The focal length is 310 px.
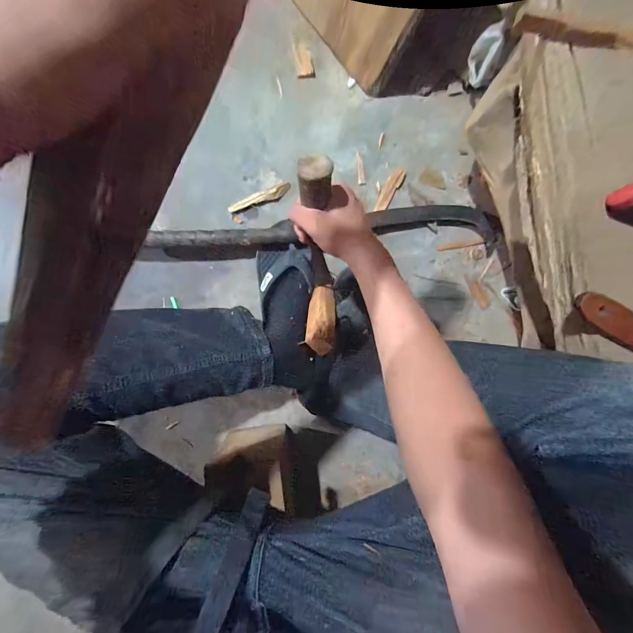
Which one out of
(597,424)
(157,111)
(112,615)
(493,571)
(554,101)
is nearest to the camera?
(157,111)

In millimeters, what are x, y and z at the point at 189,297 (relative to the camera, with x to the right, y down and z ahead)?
(-237, -36, 587)

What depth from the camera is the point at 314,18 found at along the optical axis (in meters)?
0.58

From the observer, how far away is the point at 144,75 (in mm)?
113

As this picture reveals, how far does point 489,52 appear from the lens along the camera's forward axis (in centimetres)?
51.6

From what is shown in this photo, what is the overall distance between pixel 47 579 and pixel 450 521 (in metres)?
0.37

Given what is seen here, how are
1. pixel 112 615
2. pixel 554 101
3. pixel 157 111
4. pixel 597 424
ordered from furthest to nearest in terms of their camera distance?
pixel 112 615 > pixel 554 101 > pixel 597 424 > pixel 157 111

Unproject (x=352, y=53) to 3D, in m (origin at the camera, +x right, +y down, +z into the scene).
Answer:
(0.066, -0.481, 0.574)

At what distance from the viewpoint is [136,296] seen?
59.0 centimetres

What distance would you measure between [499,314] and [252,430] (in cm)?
50.7

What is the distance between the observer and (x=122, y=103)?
0.377ft

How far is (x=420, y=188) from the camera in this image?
592 millimetres

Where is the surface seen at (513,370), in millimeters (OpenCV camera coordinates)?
(178, 49, 284)

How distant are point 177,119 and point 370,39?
58.1 cm

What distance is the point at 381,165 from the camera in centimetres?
59.6

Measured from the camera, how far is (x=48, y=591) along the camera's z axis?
29.6cm

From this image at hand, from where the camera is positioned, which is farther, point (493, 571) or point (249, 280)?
point (249, 280)

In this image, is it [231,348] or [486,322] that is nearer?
[231,348]

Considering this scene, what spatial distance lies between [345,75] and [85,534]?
800 millimetres

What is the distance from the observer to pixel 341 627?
291 mm

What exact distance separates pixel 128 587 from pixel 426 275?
0.61 meters

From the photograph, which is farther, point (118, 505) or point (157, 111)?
point (118, 505)

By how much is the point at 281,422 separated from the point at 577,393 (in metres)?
0.46
